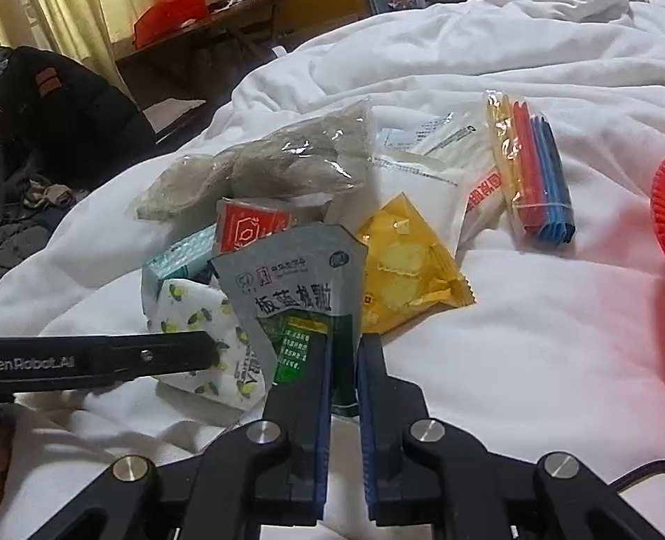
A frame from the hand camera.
Operator: What is the depth value of the spot at pixel [568, 401]? Roughly is fine.
Robot: 0.15 meters
Operator: What's the camera's distance to the spot at pixel [80, 286]? Roughly is fine.
Robot: 0.32 meters
Operator: For this image, determine the depth of the spot at pixel [662, 178]. Roughly is fine.
Robot: 0.20 meters
Operator: What's the as-the-crow-flies distance from the spot at pixel [80, 286] to the spot at pixel [317, 230]? Roughly is fine.
Robot: 0.28 meters
Operator: Of the two, the spot at pixel [606, 205] and the spot at pixel [317, 230], which one is farther back?
Robot: the spot at pixel [606, 205]
